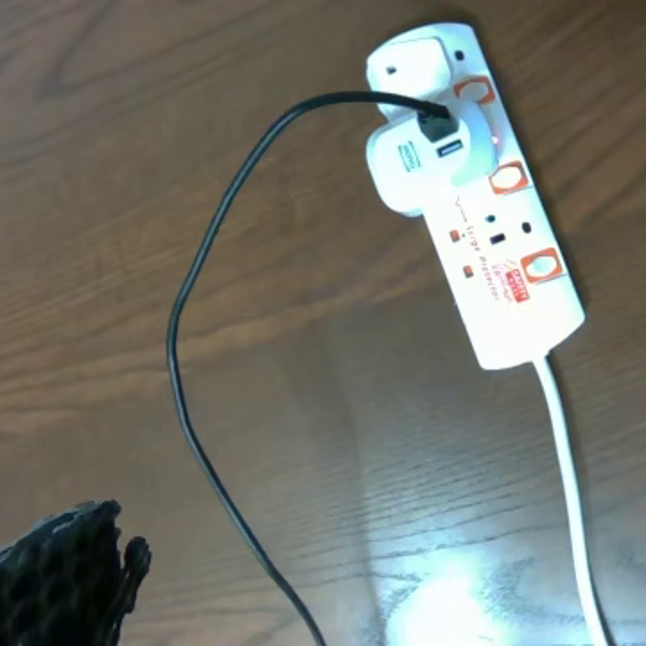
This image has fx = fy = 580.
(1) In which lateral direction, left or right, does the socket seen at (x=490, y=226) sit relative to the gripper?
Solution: Right.
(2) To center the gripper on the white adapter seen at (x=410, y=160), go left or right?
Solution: Right.
